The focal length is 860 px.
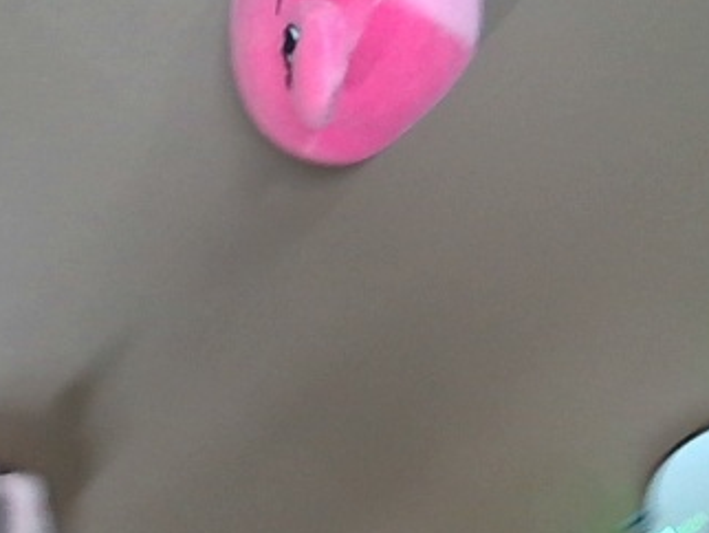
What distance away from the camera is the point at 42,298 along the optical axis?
65.9cm

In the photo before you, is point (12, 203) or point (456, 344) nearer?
point (12, 203)

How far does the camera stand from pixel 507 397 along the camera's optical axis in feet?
2.386

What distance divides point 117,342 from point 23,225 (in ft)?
0.386

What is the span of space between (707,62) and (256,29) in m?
0.341

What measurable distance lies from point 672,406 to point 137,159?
19.33 inches

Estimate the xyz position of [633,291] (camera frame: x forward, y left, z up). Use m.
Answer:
(0.702, -0.223, -0.022)

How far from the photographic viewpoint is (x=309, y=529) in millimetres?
757

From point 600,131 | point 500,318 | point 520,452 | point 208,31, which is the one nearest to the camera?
point 208,31

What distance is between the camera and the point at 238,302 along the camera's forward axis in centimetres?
67.6

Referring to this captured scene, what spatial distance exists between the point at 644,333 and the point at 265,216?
32.7 cm

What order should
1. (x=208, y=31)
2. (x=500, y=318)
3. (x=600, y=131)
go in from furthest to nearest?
(x=500, y=318), (x=600, y=131), (x=208, y=31)

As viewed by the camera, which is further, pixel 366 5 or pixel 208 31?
pixel 208 31

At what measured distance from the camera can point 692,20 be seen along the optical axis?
632 millimetres

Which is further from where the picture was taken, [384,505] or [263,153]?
[384,505]

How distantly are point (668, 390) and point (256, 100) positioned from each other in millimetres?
438

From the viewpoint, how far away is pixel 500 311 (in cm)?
69.8

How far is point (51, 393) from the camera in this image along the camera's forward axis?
2.255ft

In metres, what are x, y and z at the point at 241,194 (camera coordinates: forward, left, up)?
(0.646, 0.086, 0.053)

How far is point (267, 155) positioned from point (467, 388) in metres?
0.258

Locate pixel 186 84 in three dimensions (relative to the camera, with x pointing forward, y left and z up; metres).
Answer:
(0.614, 0.121, 0.129)

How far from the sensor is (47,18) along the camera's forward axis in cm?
59.0

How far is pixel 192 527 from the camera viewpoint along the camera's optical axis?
2.445 ft
